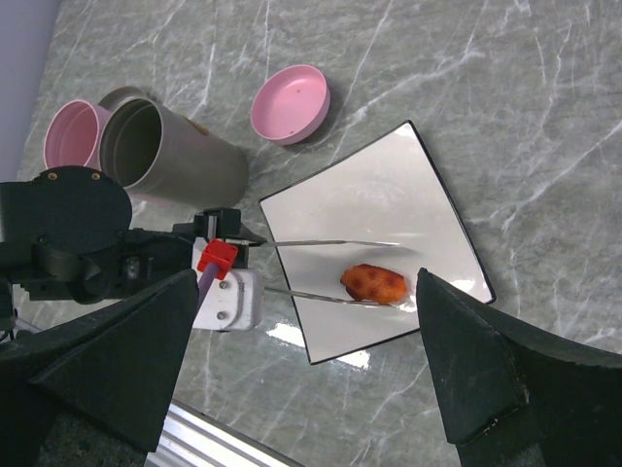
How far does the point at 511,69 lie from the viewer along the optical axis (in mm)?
411

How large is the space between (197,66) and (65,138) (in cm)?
22.6

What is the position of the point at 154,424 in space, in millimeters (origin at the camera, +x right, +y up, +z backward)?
(-48, -57, -111)

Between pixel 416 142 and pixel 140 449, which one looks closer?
pixel 140 449

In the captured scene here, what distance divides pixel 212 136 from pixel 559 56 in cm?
40.4

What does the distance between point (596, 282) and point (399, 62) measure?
32.2 centimetres

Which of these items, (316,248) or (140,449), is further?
(316,248)

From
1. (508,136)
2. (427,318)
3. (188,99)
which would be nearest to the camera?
(427,318)

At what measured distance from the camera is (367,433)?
424 millimetres

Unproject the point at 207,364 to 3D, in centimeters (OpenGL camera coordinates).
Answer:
(-15.4, -18.4, -52.7)

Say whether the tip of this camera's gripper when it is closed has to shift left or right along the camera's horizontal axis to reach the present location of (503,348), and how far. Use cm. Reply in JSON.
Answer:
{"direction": "right", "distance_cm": 4.3}

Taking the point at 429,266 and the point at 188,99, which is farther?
the point at 188,99

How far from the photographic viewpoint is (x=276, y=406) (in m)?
0.475

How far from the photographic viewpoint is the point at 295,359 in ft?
1.550

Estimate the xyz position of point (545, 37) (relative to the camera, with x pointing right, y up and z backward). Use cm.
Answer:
(24.2, 20.6, -40.2)

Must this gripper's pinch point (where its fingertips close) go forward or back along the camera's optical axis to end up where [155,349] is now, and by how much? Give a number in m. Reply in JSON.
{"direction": "back", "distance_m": 0.038}

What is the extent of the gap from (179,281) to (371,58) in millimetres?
439

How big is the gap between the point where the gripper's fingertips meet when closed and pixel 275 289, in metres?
0.354

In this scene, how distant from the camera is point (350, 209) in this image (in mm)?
455

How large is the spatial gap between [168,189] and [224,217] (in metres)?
0.171

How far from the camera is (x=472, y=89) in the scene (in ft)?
1.397

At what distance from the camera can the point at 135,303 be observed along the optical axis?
10.6cm

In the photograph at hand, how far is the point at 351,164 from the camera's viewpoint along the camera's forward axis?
457mm

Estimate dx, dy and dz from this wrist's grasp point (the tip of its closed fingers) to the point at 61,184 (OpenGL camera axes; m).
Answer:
(-0.145, 0.046, -0.073)

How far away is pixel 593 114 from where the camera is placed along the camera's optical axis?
0.374 m

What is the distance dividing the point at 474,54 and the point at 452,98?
55 millimetres

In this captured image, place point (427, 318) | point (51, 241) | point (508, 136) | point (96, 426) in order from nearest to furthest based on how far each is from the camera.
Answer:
point (96, 426), point (427, 318), point (51, 241), point (508, 136)
